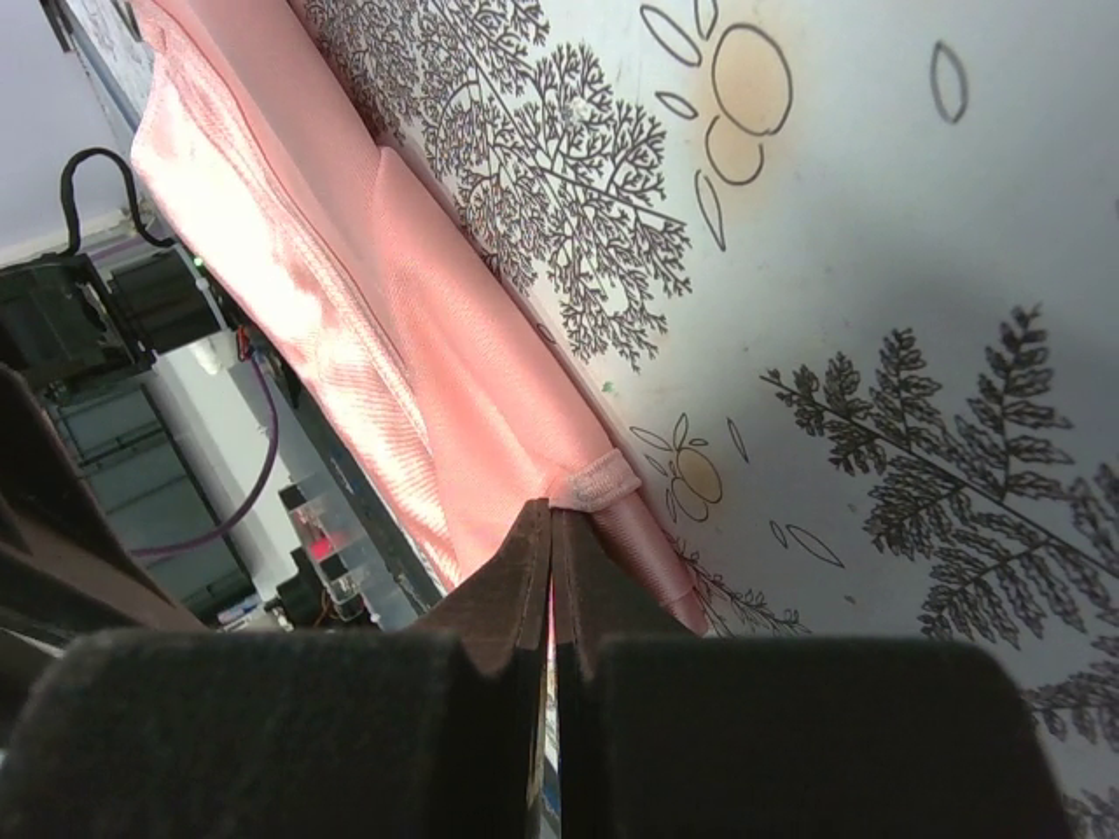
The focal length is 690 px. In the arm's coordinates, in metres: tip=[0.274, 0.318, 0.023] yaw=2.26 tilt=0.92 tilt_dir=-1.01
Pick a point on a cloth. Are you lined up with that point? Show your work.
Cloth: at (320, 231)
Where the gripper would land, going straight down: (582, 498)
Offset right in the image ~ -0.094 m
Offset up in the image ~ 0.029 m
Image right, in the arm's axes = (cos(yaw), sin(yaw)) = (cos(2.26), sin(2.26)) = (-0.636, 0.772)
Image up, in the arm's axes = (-sin(yaw), cos(yaw)) = (-0.772, -0.636)
Move = offset right * image right + offset up * image up = -0.094 * (-0.636, 0.772) + 0.029 * (-0.772, -0.636) = (0.037, -0.091) m
Target = tip + move = (0.274, 0.318) + (0.037, -0.091) = (0.311, 0.227) m
Length of the move = sqrt(0.037**2 + (-0.091)**2) = 0.098 m
Lined up (within 0.02 m)? 0.098 >= 0.02, so no
